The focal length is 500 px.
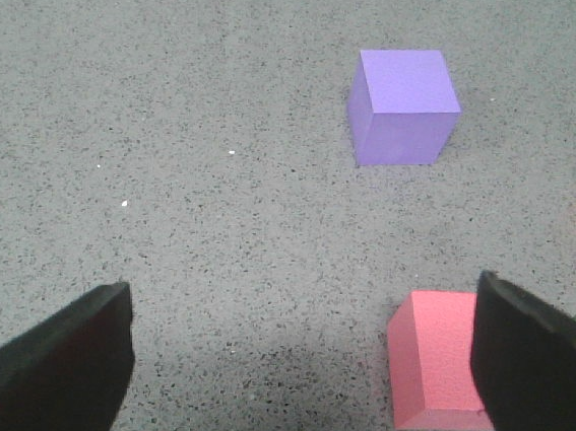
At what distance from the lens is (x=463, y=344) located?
0.25m

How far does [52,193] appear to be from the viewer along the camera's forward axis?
1.146 feet

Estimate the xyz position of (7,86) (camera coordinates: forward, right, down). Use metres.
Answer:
(0.397, -0.219, -0.101)

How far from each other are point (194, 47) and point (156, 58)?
0.03 meters

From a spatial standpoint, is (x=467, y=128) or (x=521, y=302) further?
(x=467, y=128)

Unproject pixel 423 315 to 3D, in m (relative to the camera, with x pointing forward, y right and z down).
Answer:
(0.258, 0.070, 0.052)

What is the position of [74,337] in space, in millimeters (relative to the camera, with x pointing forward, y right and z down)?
(82, -34, 19)

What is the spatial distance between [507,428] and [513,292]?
24 mm

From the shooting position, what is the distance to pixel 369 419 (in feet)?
0.94

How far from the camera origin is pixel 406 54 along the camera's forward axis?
1.176 ft

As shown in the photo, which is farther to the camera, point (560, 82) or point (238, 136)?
point (560, 82)

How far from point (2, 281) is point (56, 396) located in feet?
0.91

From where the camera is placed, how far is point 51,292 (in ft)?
1.03

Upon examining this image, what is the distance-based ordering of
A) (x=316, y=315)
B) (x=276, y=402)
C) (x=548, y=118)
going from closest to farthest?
(x=276, y=402), (x=316, y=315), (x=548, y=118)

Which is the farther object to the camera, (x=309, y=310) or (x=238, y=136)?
(x=238, y=136)

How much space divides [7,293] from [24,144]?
0.12 meters

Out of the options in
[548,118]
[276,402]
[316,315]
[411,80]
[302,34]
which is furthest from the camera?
[302,34]

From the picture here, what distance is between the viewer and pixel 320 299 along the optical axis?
32.1 centimetres

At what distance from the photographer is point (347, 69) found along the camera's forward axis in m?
0.43

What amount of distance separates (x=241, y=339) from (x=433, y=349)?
11.5cm

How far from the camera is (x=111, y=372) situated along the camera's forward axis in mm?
94

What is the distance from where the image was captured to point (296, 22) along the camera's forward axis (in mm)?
459

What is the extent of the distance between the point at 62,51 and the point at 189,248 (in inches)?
8.62
